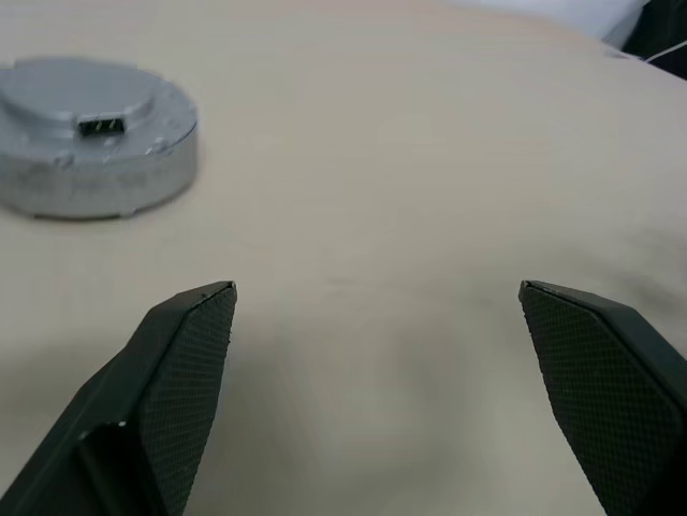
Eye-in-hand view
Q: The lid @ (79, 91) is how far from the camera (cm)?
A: Roughly 16.6 cm.
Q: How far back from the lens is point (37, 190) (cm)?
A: Roughly 15.4 cm.
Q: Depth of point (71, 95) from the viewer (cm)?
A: Roughly 16.4 cm.
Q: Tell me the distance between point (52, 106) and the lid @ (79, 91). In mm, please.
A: Roughly 15 mm.
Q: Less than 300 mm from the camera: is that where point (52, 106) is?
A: Yes.
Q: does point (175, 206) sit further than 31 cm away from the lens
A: No.
